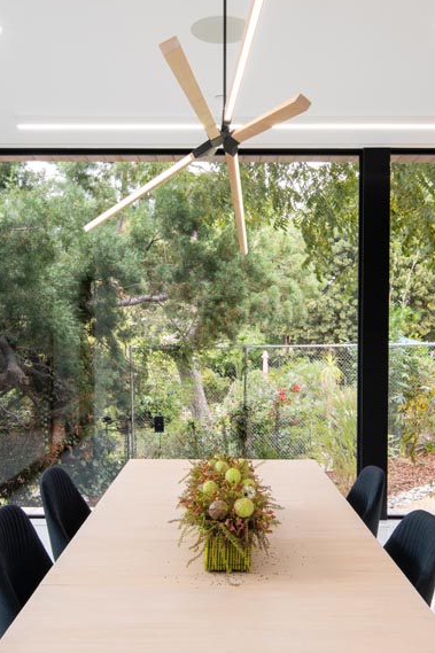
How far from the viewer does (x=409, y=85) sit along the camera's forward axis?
3717 mm

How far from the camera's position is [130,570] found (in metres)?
2.04

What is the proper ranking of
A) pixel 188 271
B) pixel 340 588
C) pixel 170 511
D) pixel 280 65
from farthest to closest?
pixel 188 271
pixel 280 65
pixel 170 511
pixel 340 588

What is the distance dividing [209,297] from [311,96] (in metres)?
1.65

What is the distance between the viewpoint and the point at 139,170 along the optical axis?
16.6ft

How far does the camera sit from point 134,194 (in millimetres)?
2552

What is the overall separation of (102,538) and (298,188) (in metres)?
3.30

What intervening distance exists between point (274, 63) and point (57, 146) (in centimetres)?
206

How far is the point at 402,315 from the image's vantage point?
499cm

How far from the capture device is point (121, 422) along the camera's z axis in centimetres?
506

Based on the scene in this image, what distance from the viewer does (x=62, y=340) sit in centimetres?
506

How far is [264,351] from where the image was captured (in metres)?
5.00

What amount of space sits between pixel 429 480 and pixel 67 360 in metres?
2.80

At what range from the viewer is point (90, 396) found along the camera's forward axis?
5062 mm

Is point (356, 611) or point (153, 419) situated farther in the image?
point (153, 419)

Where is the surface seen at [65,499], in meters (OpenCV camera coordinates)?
(-0.67, 0.77, 3.05)

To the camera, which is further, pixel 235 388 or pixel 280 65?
pixel 235 388

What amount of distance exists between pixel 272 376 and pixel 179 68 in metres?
3.42

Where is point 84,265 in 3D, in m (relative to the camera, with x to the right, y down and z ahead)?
(-0.96, -0.44, 5.04)

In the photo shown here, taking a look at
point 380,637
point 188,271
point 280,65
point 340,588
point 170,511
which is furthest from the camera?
point 188,271

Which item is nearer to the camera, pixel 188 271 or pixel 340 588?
pixel 340 588

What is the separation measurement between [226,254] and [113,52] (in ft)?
6.31

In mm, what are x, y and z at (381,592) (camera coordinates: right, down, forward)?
(446, 725, 1853)
